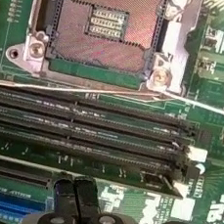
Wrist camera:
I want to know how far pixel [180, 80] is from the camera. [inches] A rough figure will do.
Pixel [180, 80] sits about 8 inches away.

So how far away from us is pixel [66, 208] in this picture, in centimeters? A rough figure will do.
12 centimeters or so.

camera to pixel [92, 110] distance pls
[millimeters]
It's 219 millimeters away.

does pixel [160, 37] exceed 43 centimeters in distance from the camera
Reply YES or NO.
NO

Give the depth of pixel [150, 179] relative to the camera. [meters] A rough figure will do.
0.22 meters or so.

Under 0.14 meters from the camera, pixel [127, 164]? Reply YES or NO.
NO

